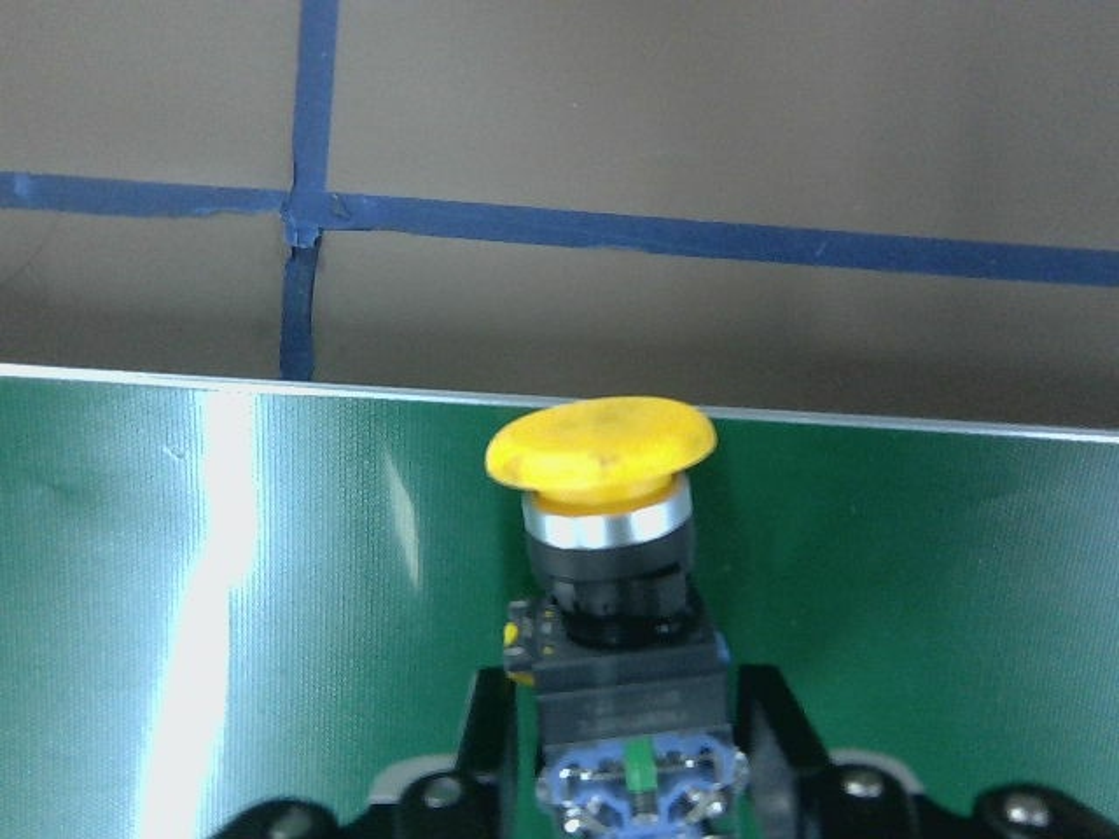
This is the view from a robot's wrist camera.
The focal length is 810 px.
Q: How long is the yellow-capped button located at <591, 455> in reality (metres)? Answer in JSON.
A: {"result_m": 0.038}
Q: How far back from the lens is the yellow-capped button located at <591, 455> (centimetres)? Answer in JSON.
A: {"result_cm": 12.6}
